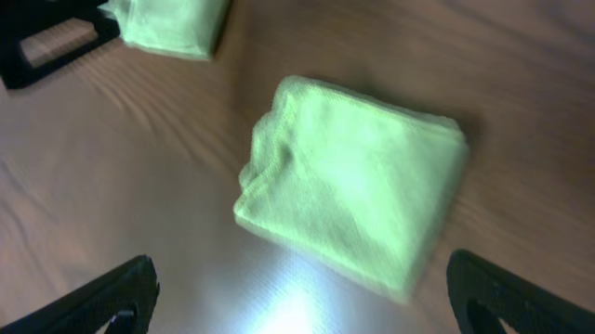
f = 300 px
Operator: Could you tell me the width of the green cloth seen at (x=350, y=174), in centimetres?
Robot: Looks like 15.7 centimetres.
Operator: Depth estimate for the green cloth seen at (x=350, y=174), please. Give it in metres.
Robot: Roughly 0.221 metres from the viewpoint.
